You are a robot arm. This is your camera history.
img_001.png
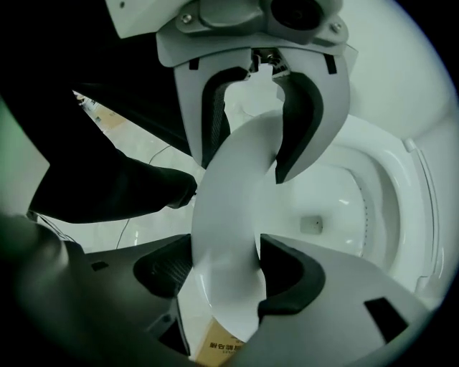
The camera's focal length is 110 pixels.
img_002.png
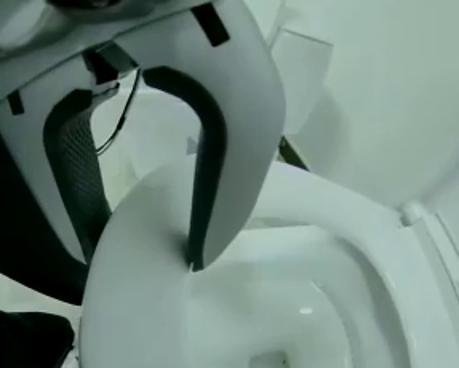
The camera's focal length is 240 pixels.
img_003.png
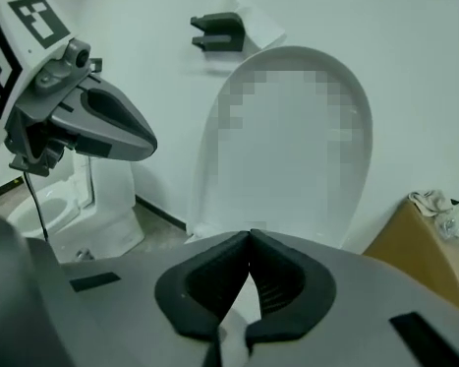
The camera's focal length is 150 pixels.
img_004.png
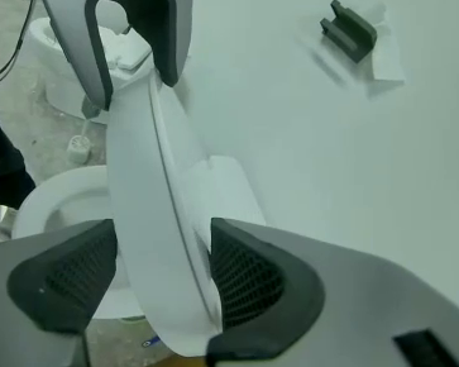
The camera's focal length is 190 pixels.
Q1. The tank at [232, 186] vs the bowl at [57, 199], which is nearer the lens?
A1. the bowl

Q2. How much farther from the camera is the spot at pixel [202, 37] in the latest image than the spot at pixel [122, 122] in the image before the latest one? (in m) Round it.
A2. 0.71m

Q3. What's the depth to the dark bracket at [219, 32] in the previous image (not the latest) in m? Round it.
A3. 0.37m

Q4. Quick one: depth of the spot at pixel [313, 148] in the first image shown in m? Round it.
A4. 0.07m

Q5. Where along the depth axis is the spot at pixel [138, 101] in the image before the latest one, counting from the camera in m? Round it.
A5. 0.69m

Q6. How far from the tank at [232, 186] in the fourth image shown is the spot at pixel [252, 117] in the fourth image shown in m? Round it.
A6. 0.32m

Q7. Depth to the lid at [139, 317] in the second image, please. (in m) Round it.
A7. 0.08m

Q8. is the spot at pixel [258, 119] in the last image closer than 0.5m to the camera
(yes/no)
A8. no

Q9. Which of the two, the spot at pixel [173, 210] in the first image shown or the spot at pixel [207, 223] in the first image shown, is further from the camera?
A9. the spot at pixel [173, 210] in the first image shown

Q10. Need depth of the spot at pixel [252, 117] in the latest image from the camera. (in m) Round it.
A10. 0.78m

